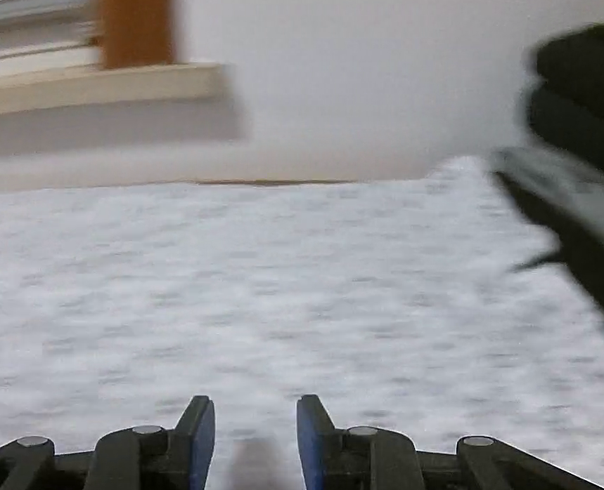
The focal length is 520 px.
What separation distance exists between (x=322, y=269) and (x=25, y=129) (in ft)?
1.119

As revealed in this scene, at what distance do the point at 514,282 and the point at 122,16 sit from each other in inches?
15.08

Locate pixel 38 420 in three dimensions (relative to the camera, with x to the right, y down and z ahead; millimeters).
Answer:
(-106, 70, 184)

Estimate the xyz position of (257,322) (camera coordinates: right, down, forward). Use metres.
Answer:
(-0.022, 0.039, 0.262)

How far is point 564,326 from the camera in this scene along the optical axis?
25.7 cm

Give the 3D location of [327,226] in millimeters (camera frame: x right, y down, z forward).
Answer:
(18, -14, 380)

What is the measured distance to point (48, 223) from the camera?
37.6 centimetres

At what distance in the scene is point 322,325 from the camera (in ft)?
0.854

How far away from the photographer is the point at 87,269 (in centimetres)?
29.8

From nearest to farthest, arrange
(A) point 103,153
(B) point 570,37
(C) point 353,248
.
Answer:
(C) point 353,248 → (B) point 570,37 → (A) point 103,153

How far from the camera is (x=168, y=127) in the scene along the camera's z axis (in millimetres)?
474

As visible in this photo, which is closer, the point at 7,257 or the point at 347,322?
the point at 347,322

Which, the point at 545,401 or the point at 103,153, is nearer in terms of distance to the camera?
the point at 545,401

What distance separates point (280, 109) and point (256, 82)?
3.4 centimetres

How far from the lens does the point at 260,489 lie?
16.4 centimetres

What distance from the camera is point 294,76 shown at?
0.467 meters

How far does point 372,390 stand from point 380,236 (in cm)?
16.7

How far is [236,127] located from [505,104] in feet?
0.892

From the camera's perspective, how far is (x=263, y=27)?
0.445 meters

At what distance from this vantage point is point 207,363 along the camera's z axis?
229mm

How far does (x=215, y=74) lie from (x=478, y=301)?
0.287 m

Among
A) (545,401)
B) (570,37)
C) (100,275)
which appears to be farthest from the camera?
(570,37)

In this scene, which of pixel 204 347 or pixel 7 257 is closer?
pixel 204 347
